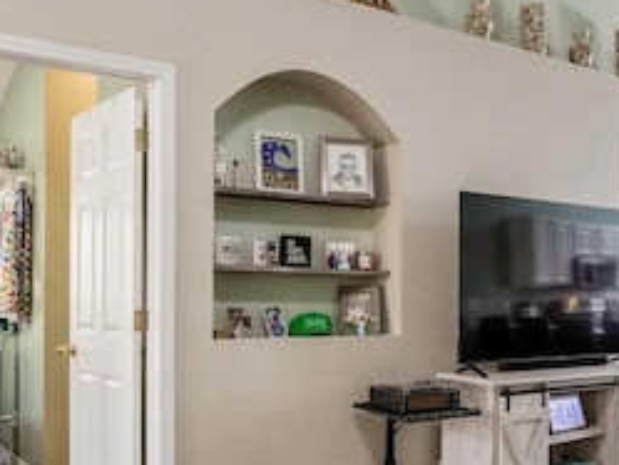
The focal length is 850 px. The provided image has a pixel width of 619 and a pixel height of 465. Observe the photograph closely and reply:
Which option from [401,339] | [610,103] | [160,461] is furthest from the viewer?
[610,103]

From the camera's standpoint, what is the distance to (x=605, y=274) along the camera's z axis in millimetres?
4378

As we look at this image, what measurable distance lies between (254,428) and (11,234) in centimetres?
283

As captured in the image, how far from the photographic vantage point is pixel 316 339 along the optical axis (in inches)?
147

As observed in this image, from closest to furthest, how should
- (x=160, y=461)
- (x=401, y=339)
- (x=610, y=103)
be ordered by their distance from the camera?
(x=160, y=461)
(x=401, y=339)
(x=610, y=103)

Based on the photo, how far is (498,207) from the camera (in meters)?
3.98

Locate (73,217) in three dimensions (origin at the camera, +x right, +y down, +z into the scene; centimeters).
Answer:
(-110, -5, 421)

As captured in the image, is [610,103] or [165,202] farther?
[610,103]

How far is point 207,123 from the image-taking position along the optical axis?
3.54 m

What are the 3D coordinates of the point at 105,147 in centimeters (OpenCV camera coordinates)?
(-86, -35, 384)

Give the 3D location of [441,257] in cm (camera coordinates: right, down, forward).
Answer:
(65, 13, 412)

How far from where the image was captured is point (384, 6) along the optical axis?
4.15m

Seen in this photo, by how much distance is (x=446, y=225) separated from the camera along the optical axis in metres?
4.15

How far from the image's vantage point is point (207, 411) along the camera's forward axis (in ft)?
11.3

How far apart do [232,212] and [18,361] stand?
2742 millimetres

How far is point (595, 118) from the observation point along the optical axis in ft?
16.1

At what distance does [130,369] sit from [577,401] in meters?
2.26

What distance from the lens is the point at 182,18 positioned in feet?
11.5

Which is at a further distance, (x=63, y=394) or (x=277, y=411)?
(x=63, y=394)

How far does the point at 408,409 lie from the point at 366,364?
40cm

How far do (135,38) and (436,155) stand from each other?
4.99 feet

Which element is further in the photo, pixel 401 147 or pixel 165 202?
pixel 401 147

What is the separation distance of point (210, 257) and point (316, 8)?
4.02 ft
